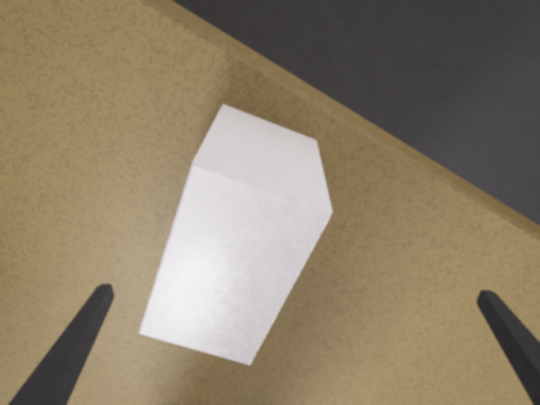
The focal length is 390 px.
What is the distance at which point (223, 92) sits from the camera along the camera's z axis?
161 mm

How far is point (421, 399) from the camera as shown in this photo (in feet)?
0.82

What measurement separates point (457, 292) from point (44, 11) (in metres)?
0.23

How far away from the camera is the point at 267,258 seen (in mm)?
122

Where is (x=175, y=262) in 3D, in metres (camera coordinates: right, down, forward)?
(-0.030, 0.019, 0.123)

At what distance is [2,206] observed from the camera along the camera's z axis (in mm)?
190

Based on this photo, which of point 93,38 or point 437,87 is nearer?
point 93,38

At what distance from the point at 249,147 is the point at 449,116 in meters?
0.89

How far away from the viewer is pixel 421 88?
0.86 meters

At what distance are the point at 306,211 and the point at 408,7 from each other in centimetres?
82.9

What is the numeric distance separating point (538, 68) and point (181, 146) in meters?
0.94

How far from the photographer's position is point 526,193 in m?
0.98

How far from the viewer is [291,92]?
16.0 cm

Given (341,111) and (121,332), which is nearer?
(341,111)

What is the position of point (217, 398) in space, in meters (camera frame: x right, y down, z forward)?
(-0.034, 0.128, 0.255)

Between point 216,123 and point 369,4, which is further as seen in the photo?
point 369,4

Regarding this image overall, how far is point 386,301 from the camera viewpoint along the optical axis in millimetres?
211
